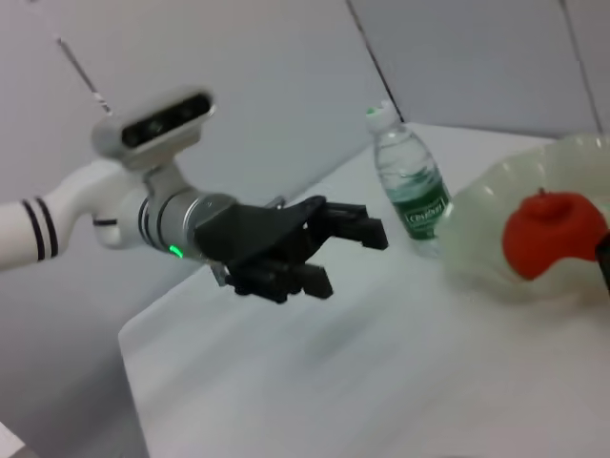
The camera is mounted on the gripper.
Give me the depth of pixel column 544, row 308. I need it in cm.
49.6 cm.

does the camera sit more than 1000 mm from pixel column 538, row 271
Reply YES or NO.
NO.

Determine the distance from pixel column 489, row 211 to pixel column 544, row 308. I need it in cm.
13.4 cm.

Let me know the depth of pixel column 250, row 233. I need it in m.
0.444 m.

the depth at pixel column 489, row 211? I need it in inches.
23.5 in.

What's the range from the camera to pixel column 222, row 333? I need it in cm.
72.5 cm.

